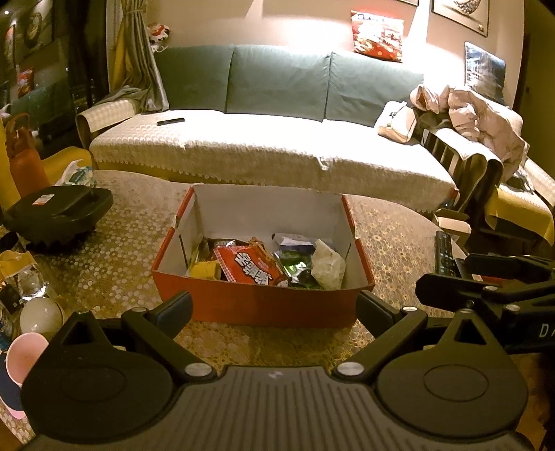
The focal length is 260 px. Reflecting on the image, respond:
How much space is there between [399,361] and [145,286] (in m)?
0.420

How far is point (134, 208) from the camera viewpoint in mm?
555

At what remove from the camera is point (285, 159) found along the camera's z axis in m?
1.048

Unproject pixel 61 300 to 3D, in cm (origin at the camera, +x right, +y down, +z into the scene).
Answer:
(-37.2, 12.2, 32.8)

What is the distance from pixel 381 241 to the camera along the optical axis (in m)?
0.516

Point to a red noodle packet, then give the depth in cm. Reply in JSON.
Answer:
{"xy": [252, 269], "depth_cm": 36.8}

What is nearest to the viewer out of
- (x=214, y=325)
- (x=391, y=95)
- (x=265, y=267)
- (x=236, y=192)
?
(x=214, y=325)

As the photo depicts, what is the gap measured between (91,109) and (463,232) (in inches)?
79.52

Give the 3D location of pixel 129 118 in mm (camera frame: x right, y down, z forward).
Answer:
(-939, -730, 1383)

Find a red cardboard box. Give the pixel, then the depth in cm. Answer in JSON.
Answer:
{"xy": [257, 302], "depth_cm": 30.5}

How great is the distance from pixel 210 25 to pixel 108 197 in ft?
5.382

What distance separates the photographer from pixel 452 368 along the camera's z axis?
1.94 inches

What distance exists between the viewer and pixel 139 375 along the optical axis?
52 millimetres

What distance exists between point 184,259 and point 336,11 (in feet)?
5.747

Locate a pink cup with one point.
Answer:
[24, 354]

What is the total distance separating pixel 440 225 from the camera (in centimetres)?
92.9

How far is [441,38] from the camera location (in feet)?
3.693

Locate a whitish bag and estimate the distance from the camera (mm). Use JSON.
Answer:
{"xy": [328, 264], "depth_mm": 377}

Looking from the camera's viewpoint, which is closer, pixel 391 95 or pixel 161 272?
pixel 161 272

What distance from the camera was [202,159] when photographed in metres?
1.101

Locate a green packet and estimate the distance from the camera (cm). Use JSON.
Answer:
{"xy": [295, 267], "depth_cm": 41.6}

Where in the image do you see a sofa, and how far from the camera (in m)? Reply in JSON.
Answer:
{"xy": [278, 149], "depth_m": 1.046}

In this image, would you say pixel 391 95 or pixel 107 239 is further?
pixel 391 95
